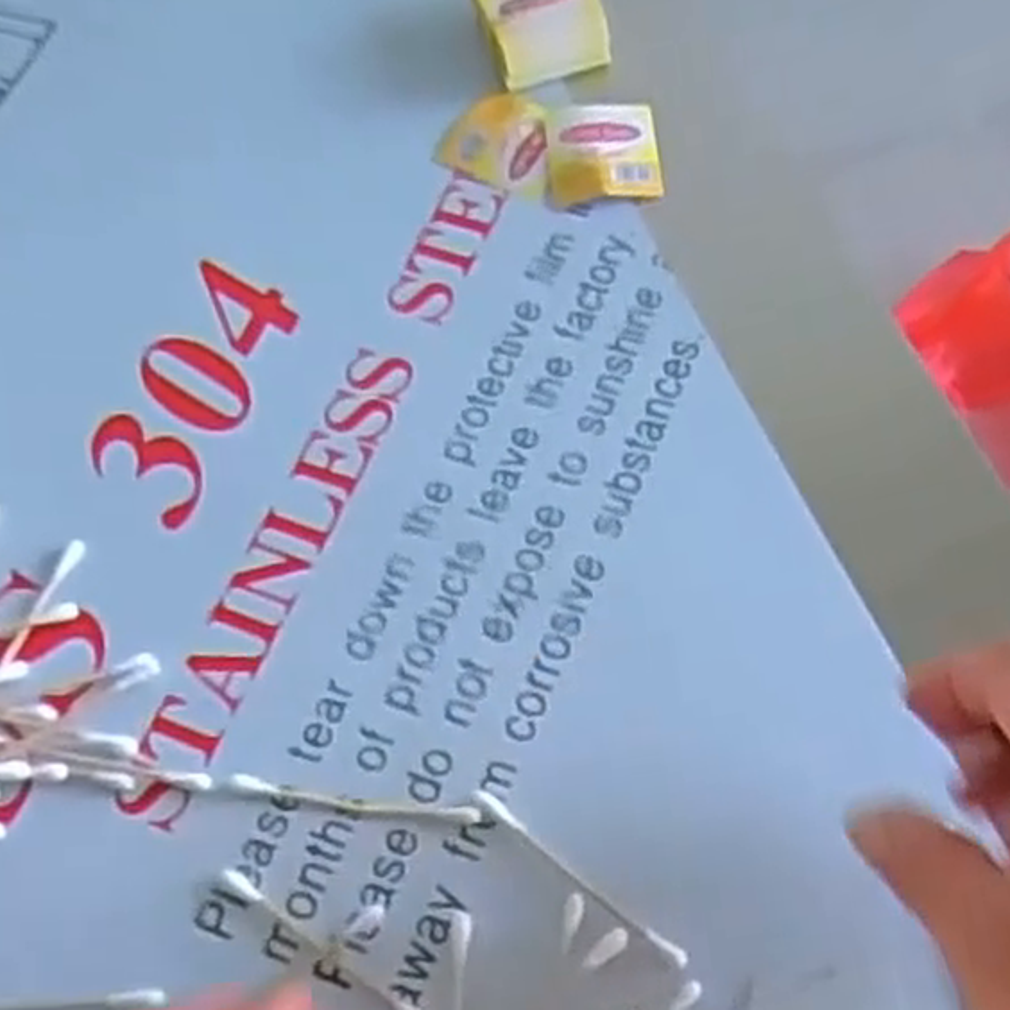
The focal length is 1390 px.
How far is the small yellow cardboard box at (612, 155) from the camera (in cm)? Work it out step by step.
Endpoints: (546, 155), (660, 155)
True size: about 4.1 cm
Apparent size = 660 - 546 = 114 px
Depth = focal length * true size / apparent size = 1390 * 4.1 / 114 = 50.0 cm
